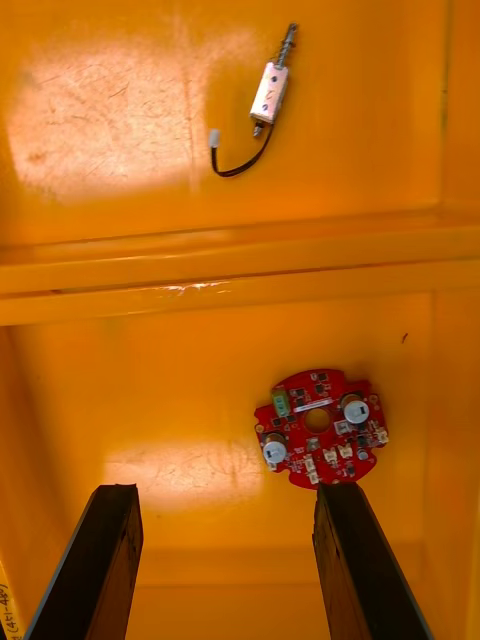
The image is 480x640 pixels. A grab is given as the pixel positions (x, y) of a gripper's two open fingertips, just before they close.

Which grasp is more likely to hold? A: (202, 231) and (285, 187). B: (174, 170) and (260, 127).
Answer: B

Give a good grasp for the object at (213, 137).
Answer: [[197, 173], [246, 144]]

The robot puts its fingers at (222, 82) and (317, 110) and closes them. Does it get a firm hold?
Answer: Yes

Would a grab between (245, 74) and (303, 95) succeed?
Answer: Yes

